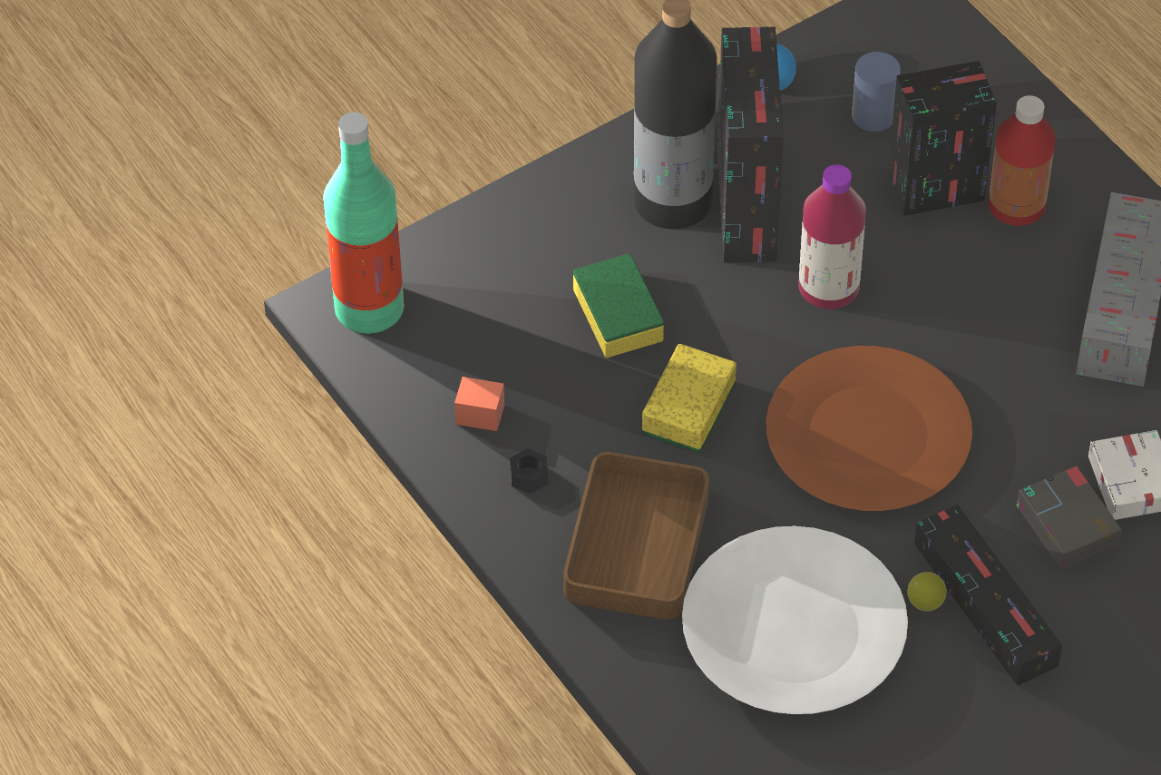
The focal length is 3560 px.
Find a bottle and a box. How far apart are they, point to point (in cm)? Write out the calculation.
Bottle: pixel (674, 121), depth ≈ 381.4 cm
Box: pixel (1124, 293), depth ≈ 381.0 cm
Offset across the image ≈ 51.6 cm
Depth offset = 381.4 - 381.0 = 0.4 cm
Distance = √(offset across the image² + depth offset²) = √(51.6² + 0.4²) = 51.6 cm
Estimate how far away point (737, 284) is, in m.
3.909
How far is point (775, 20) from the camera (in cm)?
509.8
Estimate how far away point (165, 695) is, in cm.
441.5
